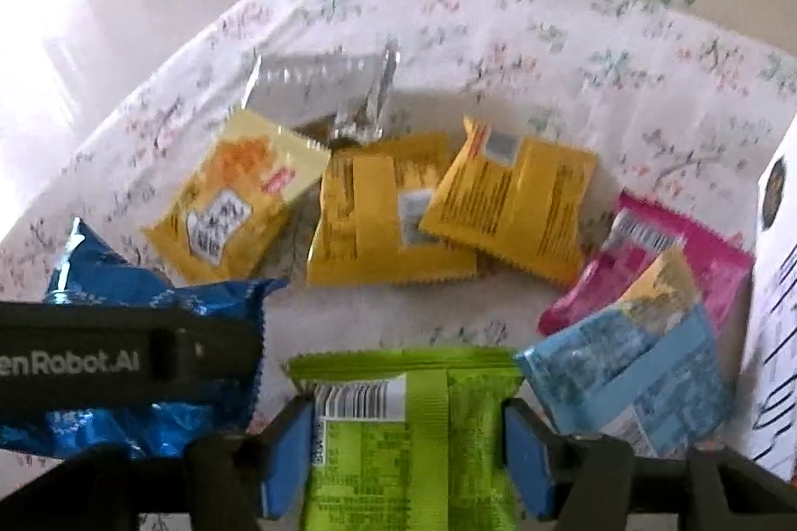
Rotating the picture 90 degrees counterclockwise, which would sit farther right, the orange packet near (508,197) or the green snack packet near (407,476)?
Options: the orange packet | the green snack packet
the green snack packet
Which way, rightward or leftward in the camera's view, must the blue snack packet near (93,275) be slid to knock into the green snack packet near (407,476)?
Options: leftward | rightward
rightward
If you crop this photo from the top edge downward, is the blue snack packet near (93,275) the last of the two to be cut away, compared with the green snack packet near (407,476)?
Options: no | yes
no
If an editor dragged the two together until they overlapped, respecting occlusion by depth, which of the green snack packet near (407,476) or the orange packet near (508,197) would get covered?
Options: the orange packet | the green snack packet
the orange packet
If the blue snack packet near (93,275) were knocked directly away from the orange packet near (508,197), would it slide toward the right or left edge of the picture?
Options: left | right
left
